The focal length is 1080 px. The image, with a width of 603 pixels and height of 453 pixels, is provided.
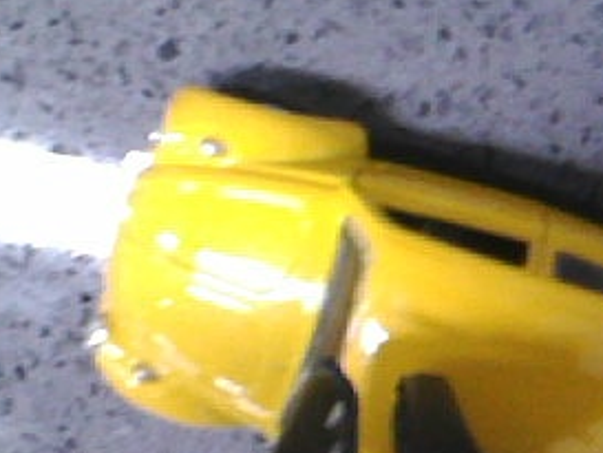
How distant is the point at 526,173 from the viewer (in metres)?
0.165

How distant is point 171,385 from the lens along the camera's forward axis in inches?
6.12

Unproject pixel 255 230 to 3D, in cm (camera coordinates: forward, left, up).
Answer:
(14.5, 0.6, -0.1)

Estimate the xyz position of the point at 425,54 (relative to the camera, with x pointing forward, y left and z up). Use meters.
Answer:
(0.165, -0.019, 0.027)

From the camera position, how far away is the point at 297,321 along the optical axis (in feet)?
0.464

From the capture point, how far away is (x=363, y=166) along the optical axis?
14.8cm

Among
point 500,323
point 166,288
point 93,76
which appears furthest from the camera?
point 93,76

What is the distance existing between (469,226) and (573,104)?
36 mm

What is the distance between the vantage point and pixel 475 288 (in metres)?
0.132

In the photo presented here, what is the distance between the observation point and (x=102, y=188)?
0.581 ft

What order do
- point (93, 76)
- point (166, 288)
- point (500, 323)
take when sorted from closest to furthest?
point (500, 323), point (166, 288), point (93, 76)

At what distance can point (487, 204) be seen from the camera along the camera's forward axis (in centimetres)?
14.1

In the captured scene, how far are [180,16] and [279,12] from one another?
0.016 meters

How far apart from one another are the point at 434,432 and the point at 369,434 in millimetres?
35

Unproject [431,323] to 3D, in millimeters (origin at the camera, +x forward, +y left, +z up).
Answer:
(132, -16, -12)

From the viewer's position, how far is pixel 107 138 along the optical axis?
0.576ft

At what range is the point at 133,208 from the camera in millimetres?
154

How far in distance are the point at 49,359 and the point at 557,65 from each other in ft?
0.312

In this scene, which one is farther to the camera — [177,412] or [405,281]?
[177,412]

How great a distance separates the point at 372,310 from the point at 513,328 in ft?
0.057

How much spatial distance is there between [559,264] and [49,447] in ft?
0.312

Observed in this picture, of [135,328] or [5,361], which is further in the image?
[5,361]
